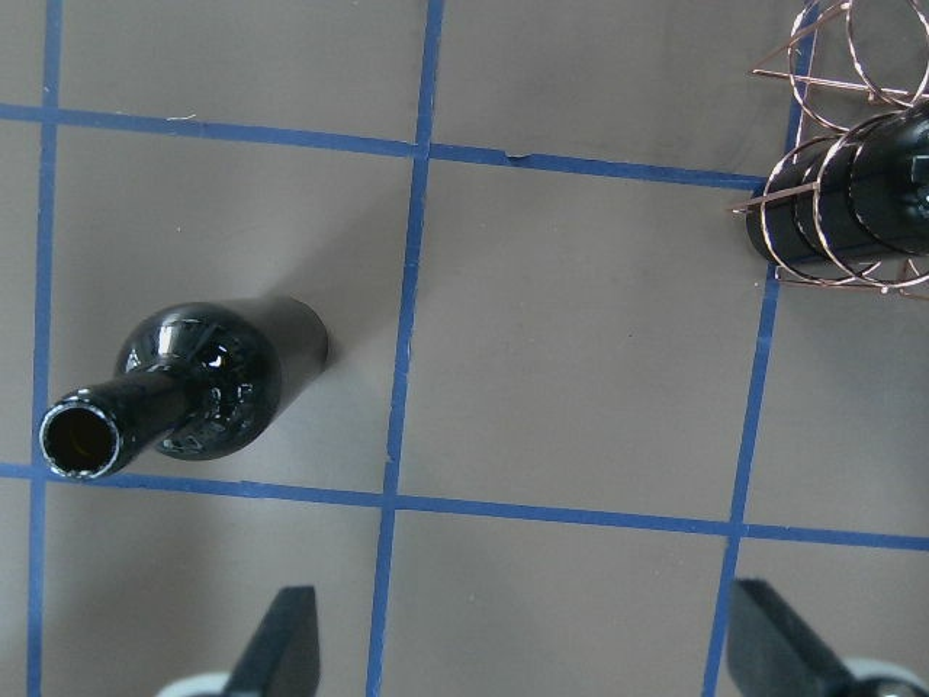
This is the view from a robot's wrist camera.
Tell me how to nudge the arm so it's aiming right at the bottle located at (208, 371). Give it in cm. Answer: 12.0 cm left, then 3.8 cm up
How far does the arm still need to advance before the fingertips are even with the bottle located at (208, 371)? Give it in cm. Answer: 12.2 cm
